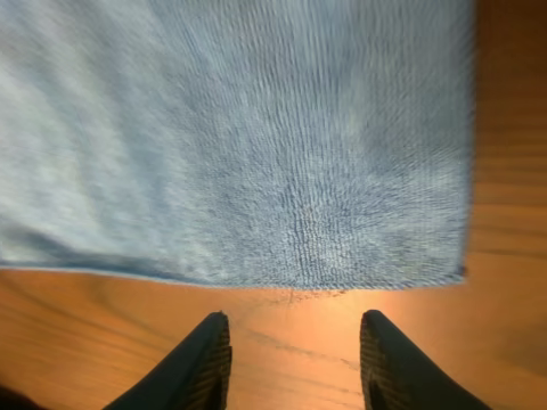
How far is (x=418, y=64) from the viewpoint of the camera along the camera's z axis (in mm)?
116

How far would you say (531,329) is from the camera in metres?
0.140

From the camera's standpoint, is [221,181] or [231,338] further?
[231,338]

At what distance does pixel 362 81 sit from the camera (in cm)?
12.4

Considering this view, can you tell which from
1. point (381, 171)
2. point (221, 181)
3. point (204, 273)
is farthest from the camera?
point (204, 273)

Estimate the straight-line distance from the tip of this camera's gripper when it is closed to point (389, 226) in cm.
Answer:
6.9

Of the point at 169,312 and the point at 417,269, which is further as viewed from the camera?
the point at 169,312

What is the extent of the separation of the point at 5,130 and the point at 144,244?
0.097 m

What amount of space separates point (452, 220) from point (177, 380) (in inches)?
4.39

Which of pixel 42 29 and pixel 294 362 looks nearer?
pixel 42 29

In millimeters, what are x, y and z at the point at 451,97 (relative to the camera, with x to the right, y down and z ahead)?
(58, -35, 116)

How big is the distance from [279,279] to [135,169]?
8.7cm

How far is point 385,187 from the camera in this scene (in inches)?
5.41

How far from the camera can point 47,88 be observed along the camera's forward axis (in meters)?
0.179

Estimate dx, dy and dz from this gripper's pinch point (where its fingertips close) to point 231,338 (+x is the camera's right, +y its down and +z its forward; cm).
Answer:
(-2.7, 4.1, 11.4)

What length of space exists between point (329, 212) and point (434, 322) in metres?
0.066

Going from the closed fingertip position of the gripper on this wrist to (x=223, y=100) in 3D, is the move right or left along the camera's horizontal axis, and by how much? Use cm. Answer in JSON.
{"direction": "left", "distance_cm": 2.4}

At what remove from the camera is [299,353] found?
19.4cm

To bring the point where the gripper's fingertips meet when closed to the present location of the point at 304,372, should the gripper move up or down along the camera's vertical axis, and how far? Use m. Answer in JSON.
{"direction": "down", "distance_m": 0.056}

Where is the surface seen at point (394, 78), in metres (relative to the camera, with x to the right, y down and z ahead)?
(0.040, -0.042, 0.120)

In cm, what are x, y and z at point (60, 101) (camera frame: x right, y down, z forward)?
(-10.1, -4.9, 17.9)

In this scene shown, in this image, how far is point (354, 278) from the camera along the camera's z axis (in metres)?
0.161

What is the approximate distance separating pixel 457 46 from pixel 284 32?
2.22 inches

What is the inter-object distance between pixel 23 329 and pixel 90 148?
0.201 m

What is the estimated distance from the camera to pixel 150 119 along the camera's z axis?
164 mm

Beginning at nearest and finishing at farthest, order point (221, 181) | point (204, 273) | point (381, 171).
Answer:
point (381, 171) < point (221, 181) < point (204, 273)

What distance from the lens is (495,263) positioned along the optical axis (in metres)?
0.134
